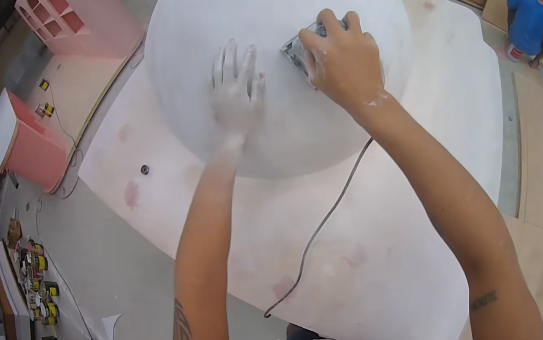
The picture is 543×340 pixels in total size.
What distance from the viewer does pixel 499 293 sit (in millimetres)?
150

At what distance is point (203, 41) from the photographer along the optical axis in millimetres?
422

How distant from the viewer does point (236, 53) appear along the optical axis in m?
0.408

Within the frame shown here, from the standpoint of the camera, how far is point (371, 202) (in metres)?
0.586

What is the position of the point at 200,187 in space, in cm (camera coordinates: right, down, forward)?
(-11.0, 2.7, 37.6)

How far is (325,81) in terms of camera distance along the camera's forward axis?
0.972ft

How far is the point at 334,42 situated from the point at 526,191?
6.222 ft

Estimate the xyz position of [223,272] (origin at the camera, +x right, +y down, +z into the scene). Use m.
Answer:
(-0.071, 0.142, 0.327)

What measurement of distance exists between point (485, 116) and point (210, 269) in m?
1.102

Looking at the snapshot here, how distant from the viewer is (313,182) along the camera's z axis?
0.617m

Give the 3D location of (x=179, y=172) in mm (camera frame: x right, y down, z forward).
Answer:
(-305, 11, 788)

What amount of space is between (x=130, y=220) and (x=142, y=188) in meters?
0.129

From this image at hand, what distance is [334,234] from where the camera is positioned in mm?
609

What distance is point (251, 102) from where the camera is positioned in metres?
0.427

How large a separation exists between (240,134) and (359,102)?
0.228m

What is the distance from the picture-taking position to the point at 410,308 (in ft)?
1.688

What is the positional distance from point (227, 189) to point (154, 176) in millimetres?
530
